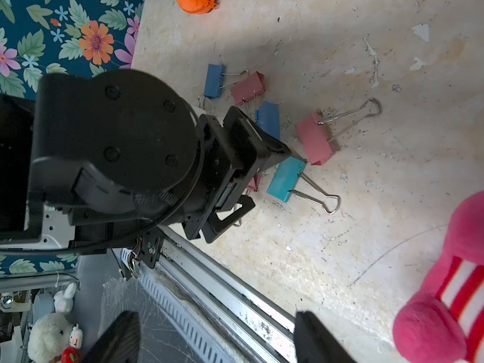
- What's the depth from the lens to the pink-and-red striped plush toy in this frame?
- 0.145 meters
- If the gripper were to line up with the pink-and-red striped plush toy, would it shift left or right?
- Right
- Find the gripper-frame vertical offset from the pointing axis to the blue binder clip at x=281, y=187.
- Down by 0.050 meters
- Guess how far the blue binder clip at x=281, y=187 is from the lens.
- 0.295 meters
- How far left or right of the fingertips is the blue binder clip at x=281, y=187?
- Right by 0.079 meters
